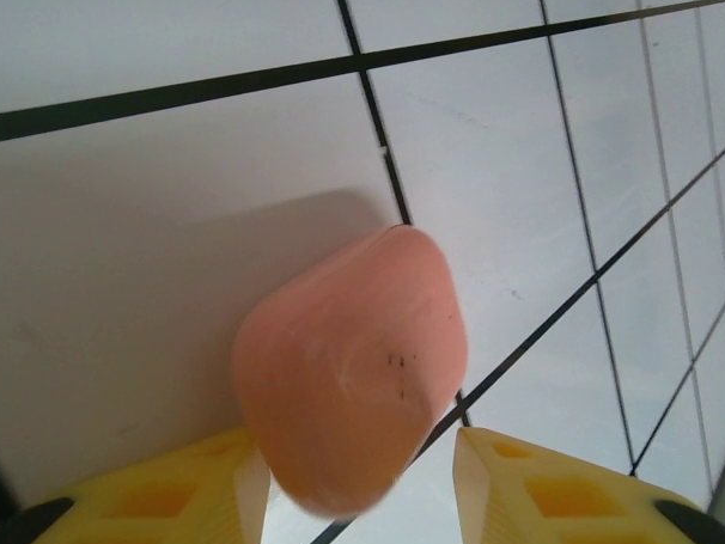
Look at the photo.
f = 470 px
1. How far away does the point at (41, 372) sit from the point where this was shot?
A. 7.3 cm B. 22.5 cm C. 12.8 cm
A
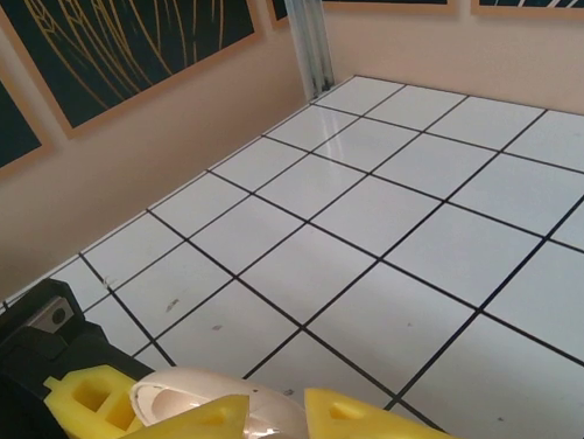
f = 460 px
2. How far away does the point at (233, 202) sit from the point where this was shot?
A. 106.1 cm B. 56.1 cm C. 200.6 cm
B
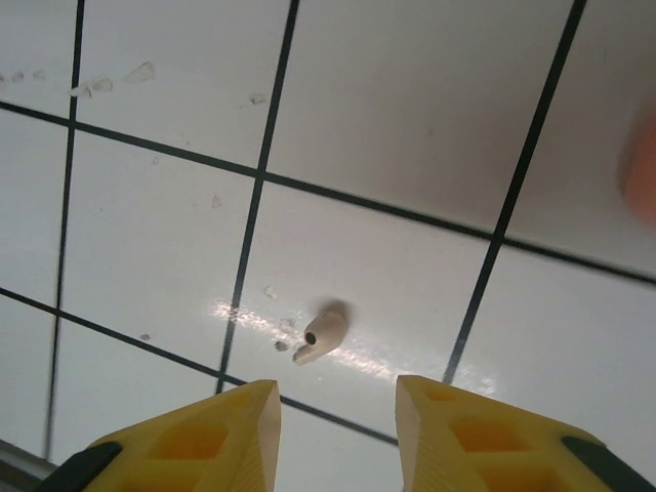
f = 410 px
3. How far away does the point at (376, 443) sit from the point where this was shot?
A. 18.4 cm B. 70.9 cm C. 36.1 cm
A
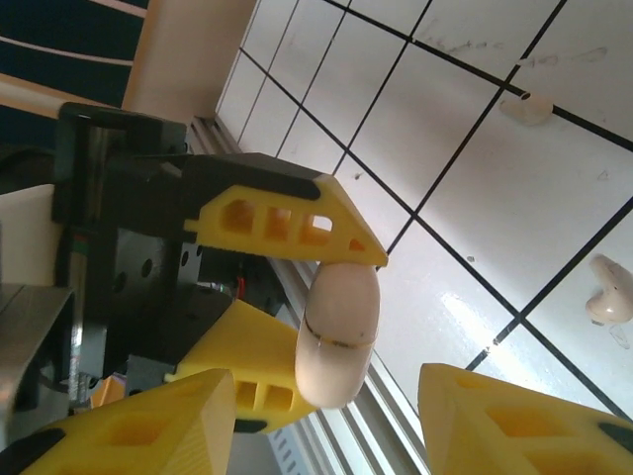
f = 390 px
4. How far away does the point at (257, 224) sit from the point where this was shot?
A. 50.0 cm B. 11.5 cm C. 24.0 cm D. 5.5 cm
B
